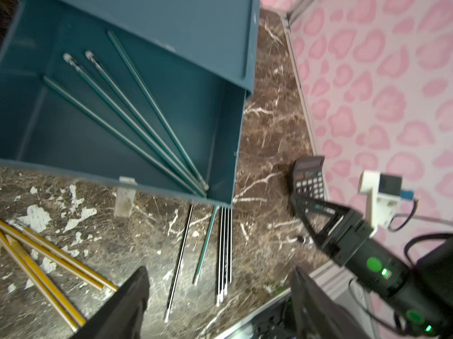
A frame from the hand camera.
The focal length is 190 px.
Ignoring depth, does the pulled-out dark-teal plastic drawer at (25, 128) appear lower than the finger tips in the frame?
no
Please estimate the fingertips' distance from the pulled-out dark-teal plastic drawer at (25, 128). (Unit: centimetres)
19.9 centimetres
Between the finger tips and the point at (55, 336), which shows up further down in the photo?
the point at (55, 336)
